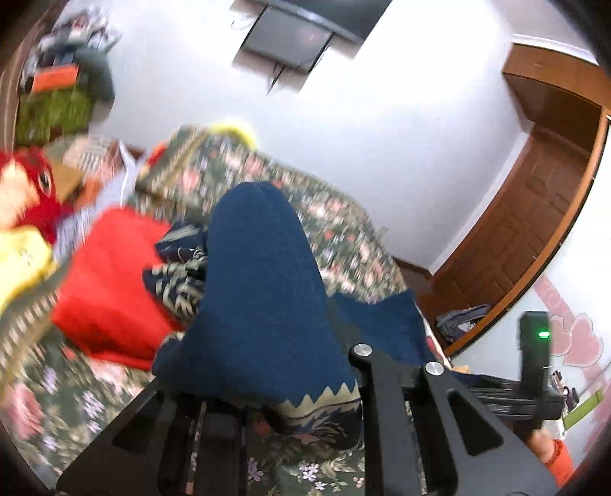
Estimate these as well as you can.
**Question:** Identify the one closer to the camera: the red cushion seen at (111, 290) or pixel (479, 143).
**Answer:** The red cushion seen at (111, 290)

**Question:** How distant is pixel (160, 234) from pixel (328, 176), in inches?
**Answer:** Roughly 50.9 in

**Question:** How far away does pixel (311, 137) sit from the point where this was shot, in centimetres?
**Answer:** Roughly 128.2 cm

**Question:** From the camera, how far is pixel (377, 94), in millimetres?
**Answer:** Roughly 1148 mm

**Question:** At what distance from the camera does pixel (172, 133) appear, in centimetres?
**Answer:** Roughly 110.2 cm

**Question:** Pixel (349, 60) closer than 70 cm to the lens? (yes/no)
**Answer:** No

